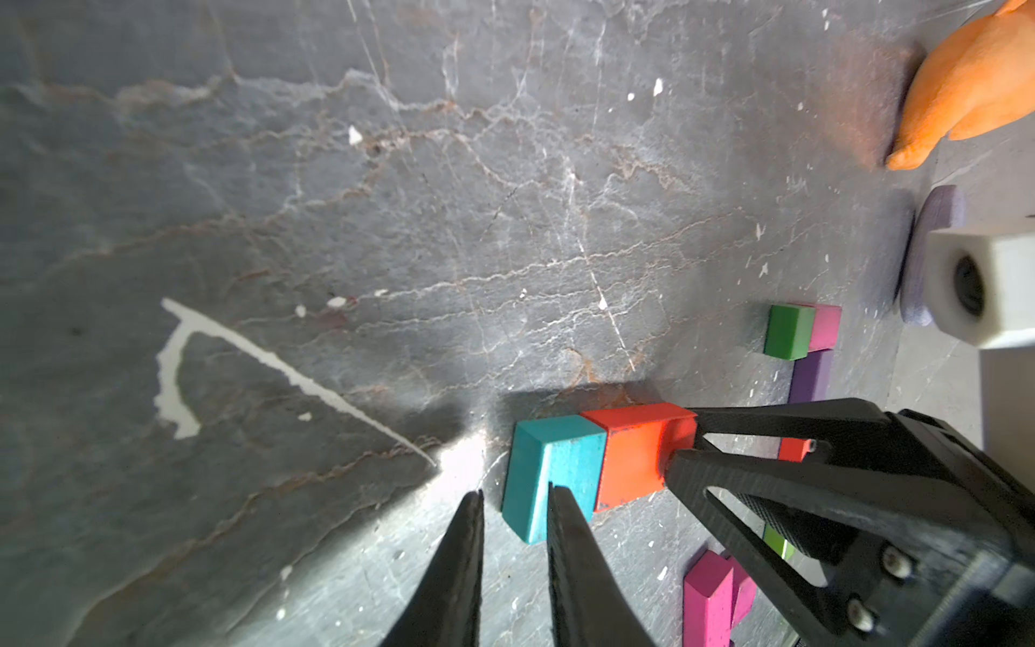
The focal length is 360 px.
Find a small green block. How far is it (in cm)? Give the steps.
Location: (788, 333)
Endpoints: (767, 328), (811, 335)
Apparent span = sqrt((811 - 767)^2 + (335 - 328)^2) = 45 px
Real span ≈ 2.8 cm
Distance from the camera = focal length * real span / apparent span = 360 * 2.8 / 45 = 22.4 cm
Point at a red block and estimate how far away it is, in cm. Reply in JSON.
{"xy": [648, 429], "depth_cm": 13.5}
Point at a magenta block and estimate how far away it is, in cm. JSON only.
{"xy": [709, 578], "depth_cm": 20.8}
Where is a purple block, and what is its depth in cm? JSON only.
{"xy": [810, 380], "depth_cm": 25.8}
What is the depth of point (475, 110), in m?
0.094
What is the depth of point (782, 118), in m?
0.196
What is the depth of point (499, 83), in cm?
9.7
